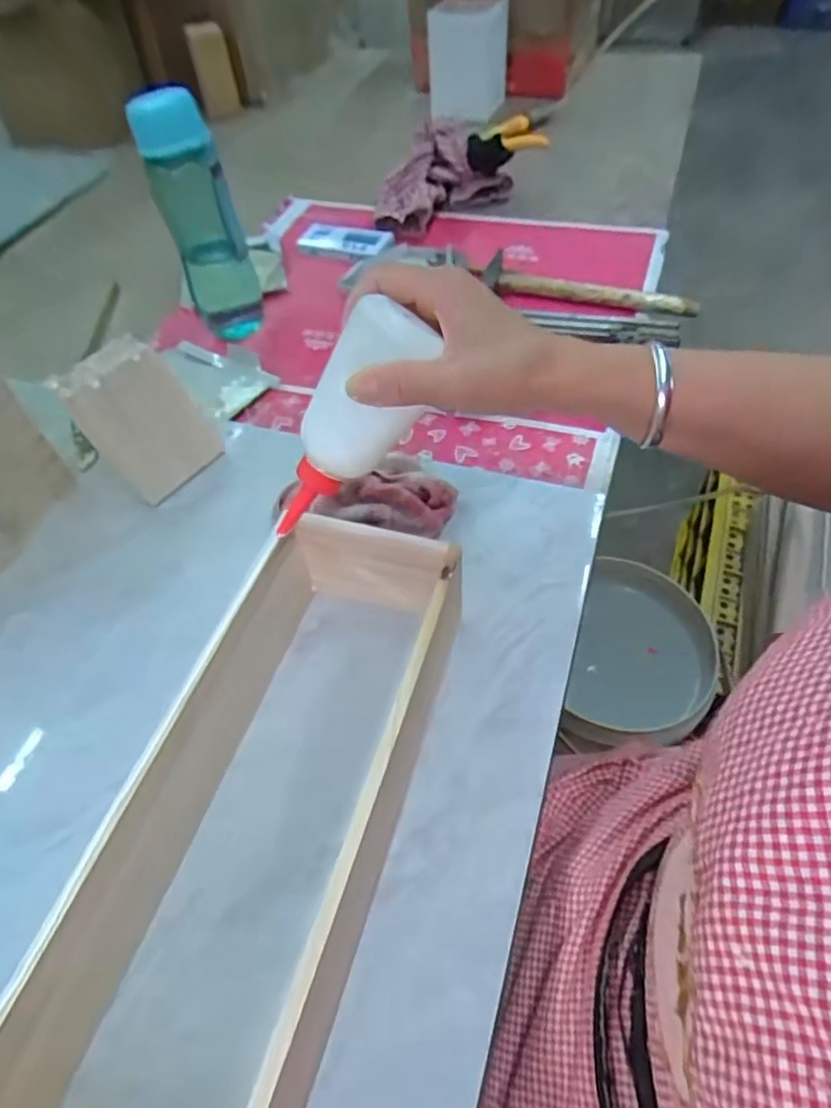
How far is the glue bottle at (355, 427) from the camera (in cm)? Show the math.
Endpoints: (389, 298), (281, 536)
True span ≈ 15.2 cm
Span in the image = √((389 − 281)² + (536 − 298)²) = 261 px
Focal length ≈ 620 px
Distance from the camera = focal length × true span / span in the image = 620 × 15.2 / 261 = 36.1 cm
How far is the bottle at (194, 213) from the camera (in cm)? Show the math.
Endpoints: (154, 88), (241, 341)
True span ≈ 28.4 cm
Span in the image = √((241 − 154)² + (341 − 88)²) = 268 px
Distance from the camera = focal length × true span / span in the image = 620 × 28.4 / 268 = 65.7 cm
